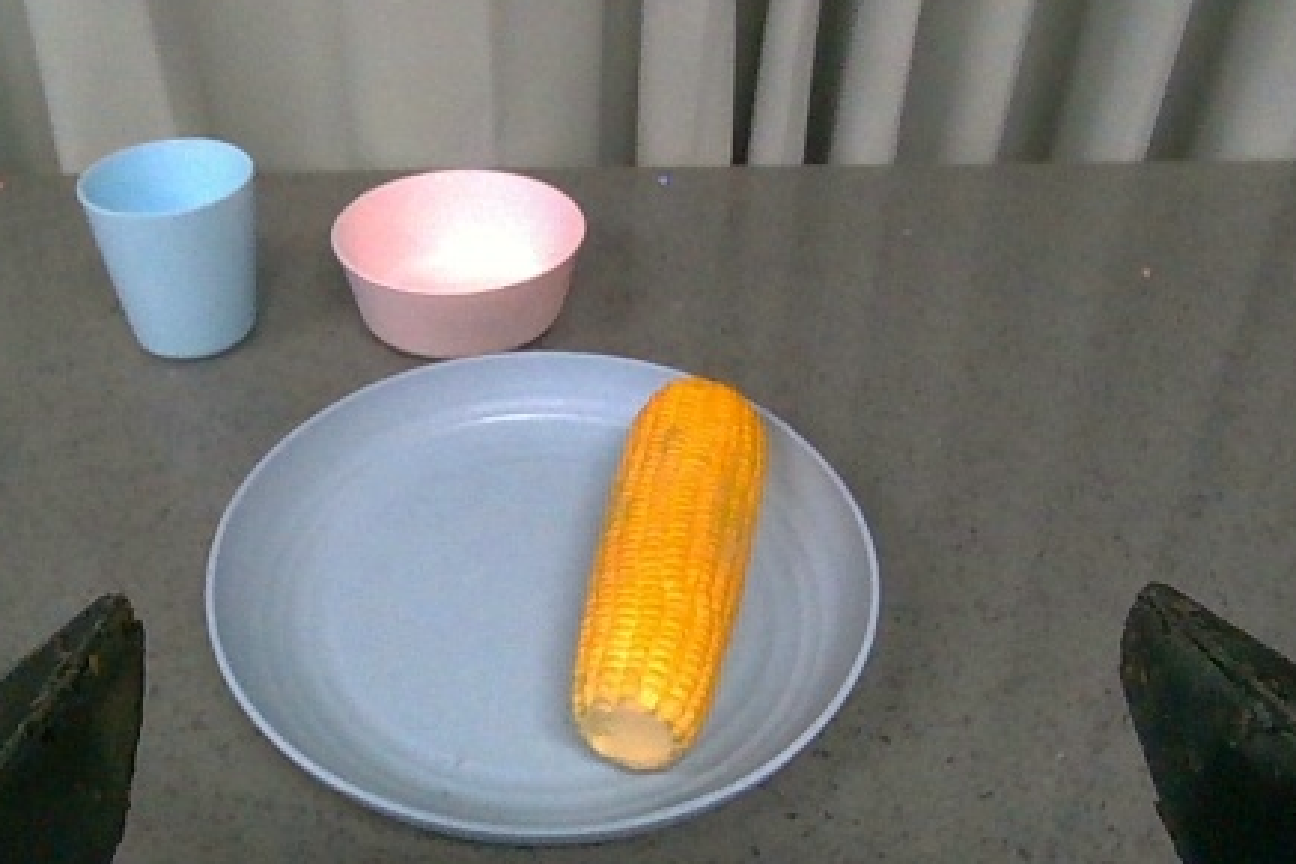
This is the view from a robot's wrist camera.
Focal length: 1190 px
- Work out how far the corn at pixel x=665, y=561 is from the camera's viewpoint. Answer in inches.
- 14.5 in
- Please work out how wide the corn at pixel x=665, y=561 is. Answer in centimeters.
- 4.8 cm
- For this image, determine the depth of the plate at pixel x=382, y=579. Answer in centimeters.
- 42.4 cm
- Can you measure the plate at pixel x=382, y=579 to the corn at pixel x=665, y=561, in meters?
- 0.111 m
